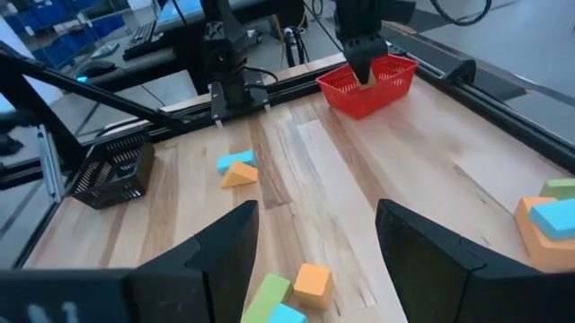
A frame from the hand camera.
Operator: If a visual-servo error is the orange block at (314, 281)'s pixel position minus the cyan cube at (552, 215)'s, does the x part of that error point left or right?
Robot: Left
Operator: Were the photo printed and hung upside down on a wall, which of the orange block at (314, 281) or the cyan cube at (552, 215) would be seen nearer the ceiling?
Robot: The orange block
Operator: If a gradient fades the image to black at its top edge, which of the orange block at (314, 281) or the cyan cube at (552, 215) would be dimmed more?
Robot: The cyan cube
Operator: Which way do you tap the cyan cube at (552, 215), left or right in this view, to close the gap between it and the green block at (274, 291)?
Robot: Left
